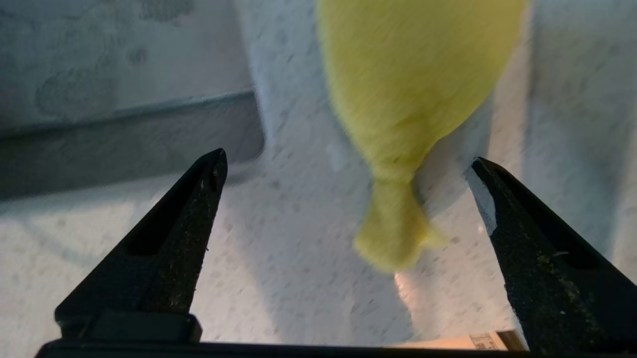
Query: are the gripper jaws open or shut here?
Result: The jaws are open, with a clear gap between them.
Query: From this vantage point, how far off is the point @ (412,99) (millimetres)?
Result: Around 102 millimetres.
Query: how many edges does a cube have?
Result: 12 edges
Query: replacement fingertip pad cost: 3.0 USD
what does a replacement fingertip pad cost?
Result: A replacement fingertip pad costs 3.0 USD.
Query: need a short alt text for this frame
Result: A soft yellow item with a narrow flared end lies on a speckled surface, seen from above a gripper.
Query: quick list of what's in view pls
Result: yellow soft item, grey metal basin or tray, speckled surface, black gripper fingers
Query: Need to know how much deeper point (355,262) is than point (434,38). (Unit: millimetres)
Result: Around 51 millimetres.
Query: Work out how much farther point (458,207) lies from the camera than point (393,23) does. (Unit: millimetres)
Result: Around 43 millimetres.
